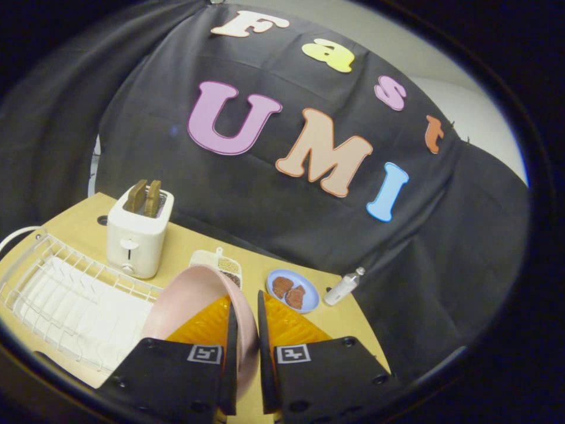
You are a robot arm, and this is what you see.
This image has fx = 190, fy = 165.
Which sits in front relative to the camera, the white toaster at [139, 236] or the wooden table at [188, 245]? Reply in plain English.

Out of the white toaster at [139, 236] and the wooden table at [188, 245], closest to the camera is the white toaster.

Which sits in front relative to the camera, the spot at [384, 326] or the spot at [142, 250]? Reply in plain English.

Out of the spot at [384, 326] and the spot at [142, 250], closest to the camera is the spot at [142, 250].

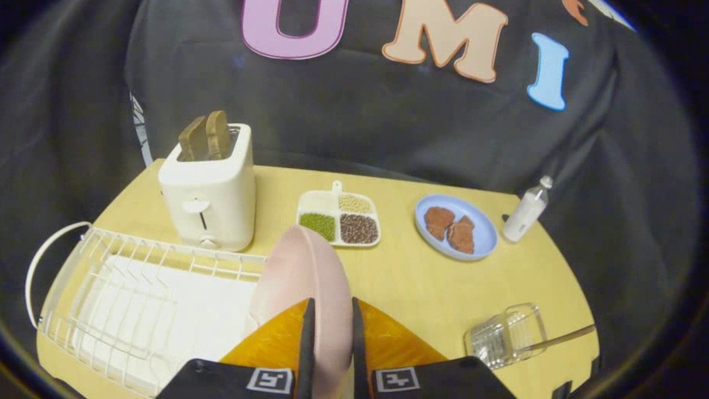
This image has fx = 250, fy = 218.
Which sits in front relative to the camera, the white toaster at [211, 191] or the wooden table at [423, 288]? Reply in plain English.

Out of the white toaster at [211, 191] and the wooden table at [423, 288], closest to the camera is the white toaster.

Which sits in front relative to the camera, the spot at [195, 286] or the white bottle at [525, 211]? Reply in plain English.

Out of the spot at [195, 286] and the white bottle at [525, 211], closest to the camera is the spot at [195, 286].

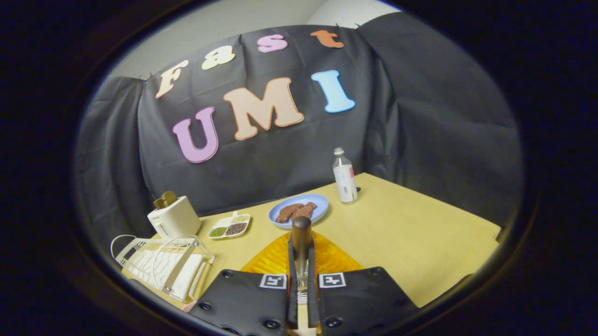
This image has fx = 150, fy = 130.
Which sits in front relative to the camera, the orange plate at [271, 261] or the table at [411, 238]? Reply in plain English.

Out of the orange plate at [271, 261] and the table at [411, 238], closest to the camera is the orange plate.

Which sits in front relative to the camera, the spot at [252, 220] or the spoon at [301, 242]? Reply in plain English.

Out of the spot at [252, 220] and the spoon at [301, 242], closest to the camera is the spoon at [301, 242].

